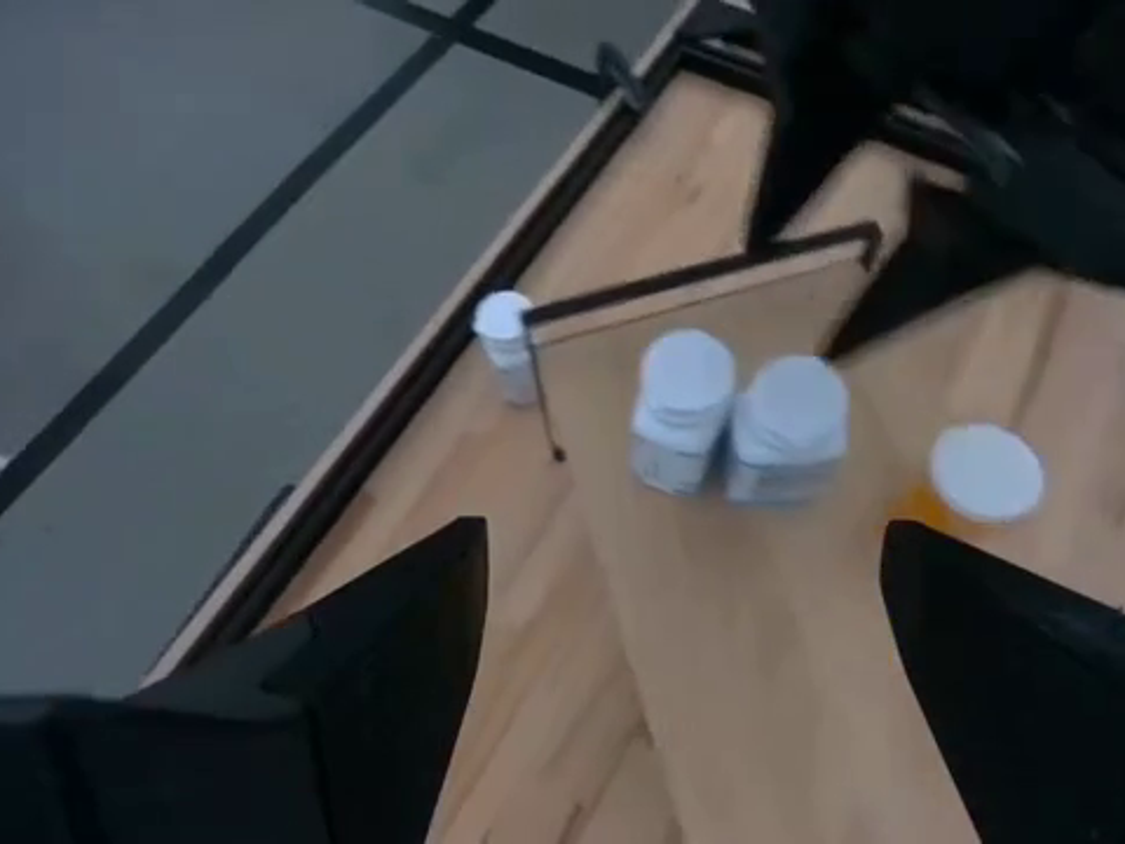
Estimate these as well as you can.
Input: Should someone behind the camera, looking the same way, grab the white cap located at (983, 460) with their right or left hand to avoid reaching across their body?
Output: right
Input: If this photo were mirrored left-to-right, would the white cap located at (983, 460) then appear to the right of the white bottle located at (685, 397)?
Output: no
